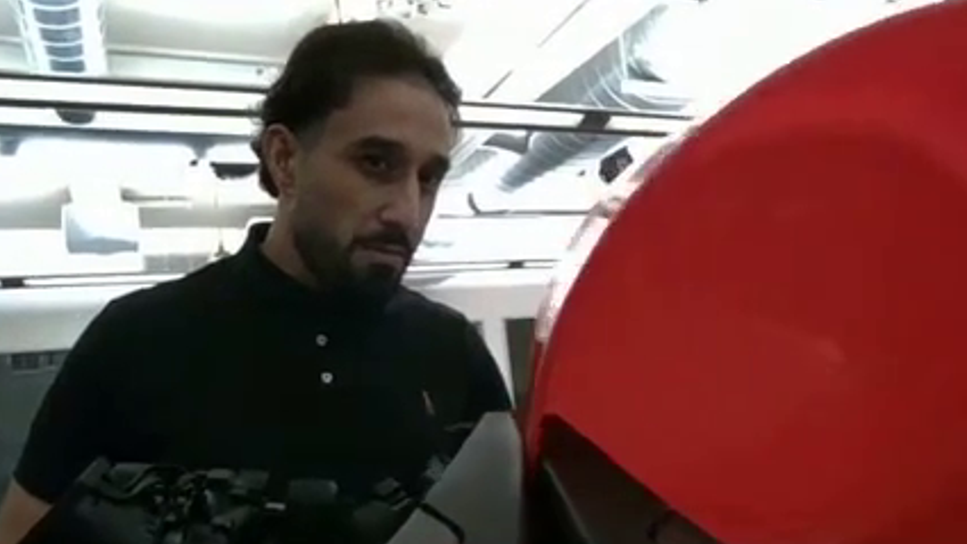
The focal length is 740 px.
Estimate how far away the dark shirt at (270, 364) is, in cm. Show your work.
Actual size ~ 45.1 cm
Edge pixels: (60, 372), (490, 356)
Apparent size = sqrt((490 - 60)**2 + (372 - 356)**2) = 430 px
Depth = focal length * actual size / apparent size = 740 * 45.1 / 430 = 77.6 cm
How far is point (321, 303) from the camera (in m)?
0.784
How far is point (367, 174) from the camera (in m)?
0.724
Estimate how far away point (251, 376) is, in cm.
72.6
